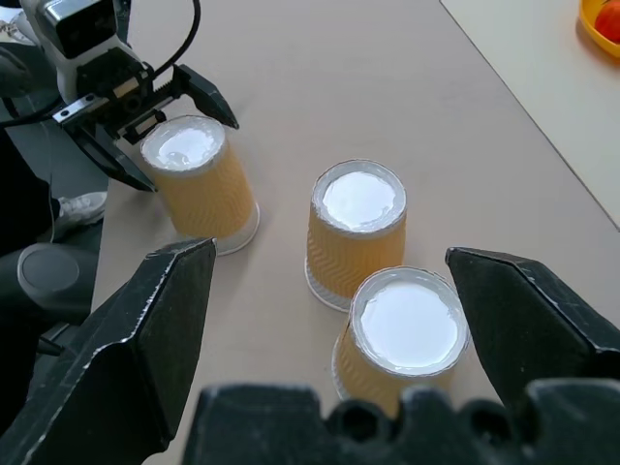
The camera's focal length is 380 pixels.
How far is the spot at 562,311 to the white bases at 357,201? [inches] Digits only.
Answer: 6.4
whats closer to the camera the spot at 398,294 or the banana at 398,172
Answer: Not in the image.
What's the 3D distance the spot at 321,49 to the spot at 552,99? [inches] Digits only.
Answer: 10.5
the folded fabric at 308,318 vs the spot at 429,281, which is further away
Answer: No folded fabric in view.
